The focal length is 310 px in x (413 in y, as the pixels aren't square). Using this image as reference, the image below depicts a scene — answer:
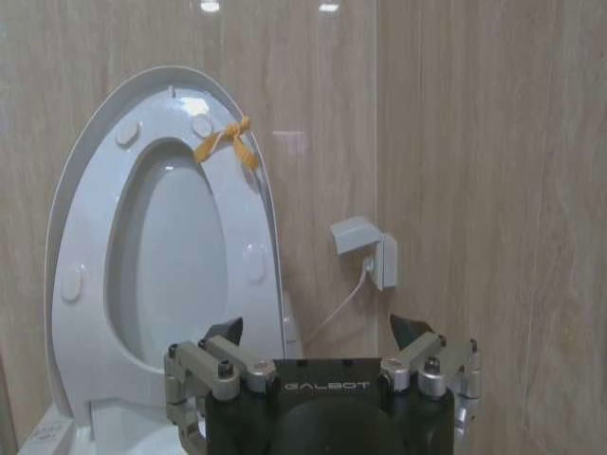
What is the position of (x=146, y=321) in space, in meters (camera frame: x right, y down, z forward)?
(-0.287, 0.124, 0.544)

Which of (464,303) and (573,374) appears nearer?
(573,374)

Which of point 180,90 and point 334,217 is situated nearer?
point 180,90

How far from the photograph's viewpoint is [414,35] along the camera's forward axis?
0.606 metres

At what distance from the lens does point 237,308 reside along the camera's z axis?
1.635 ft

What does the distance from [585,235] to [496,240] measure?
117 millimetres

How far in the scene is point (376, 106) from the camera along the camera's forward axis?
84.2cm

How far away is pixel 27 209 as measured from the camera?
0.763 meters

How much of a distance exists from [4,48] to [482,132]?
1.047m

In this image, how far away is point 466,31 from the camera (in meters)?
0.449

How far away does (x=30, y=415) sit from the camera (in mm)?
784

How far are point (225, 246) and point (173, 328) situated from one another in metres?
0.163

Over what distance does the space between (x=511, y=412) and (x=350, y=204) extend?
0.554m

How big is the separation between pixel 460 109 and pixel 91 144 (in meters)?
0.628

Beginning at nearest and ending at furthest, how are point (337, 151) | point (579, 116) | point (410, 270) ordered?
point (579, 116)
point (410, 270)
point (337, 151)

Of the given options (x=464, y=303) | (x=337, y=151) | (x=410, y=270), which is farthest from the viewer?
(x=337, y=151)

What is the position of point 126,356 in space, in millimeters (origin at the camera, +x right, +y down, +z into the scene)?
(-297, 157, 498)

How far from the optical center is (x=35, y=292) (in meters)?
0.774

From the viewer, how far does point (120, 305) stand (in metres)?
0.528

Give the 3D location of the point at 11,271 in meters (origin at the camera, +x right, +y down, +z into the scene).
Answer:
(-0.745, 0.080, 0.764)

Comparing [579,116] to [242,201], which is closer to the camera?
[579,116]

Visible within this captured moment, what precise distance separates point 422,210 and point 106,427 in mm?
657

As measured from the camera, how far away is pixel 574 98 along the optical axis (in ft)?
0.953
